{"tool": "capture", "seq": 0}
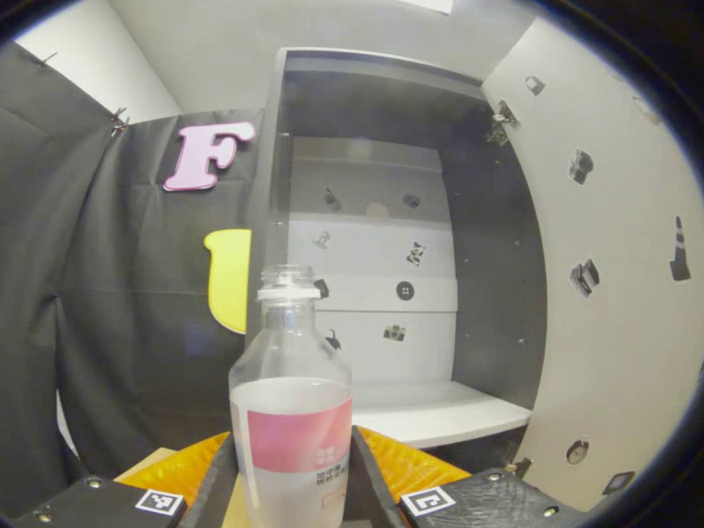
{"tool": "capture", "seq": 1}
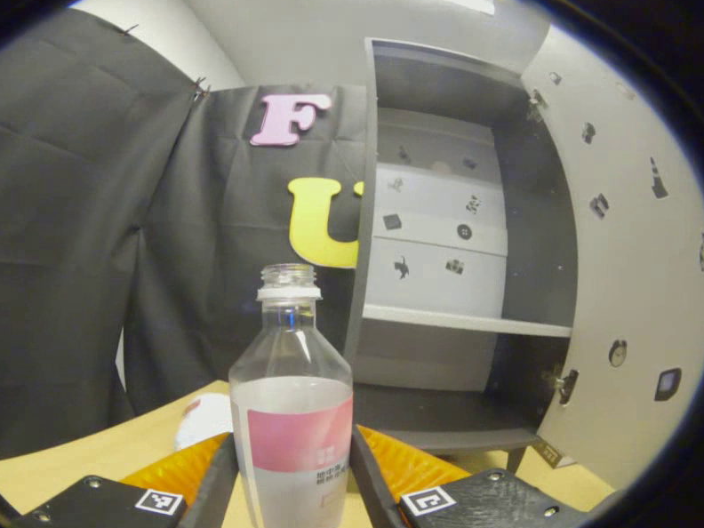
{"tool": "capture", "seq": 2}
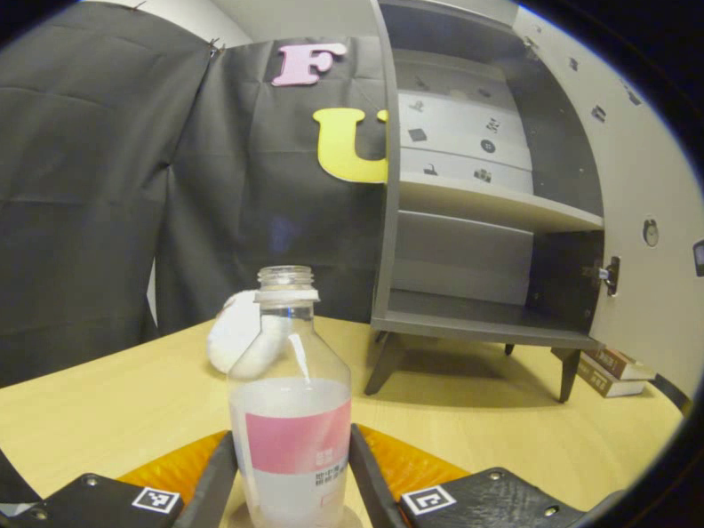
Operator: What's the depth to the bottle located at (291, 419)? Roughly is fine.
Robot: 4 inches.
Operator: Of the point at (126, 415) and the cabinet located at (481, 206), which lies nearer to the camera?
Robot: The point at (126, 415).
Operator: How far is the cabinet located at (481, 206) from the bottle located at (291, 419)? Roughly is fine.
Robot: 19 inches.
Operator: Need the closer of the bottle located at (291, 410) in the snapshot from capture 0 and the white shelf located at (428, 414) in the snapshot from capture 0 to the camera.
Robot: The bottle.
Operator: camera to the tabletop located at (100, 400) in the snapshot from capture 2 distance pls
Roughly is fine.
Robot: 9 inches.
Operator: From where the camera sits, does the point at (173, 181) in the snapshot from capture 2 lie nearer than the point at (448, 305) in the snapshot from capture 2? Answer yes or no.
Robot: No.
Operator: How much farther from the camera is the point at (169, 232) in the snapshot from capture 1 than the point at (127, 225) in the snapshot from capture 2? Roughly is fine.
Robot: 6 inches.
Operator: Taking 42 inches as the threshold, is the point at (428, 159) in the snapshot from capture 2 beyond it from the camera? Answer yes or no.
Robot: No.
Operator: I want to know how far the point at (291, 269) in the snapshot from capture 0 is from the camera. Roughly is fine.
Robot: 5 inches.
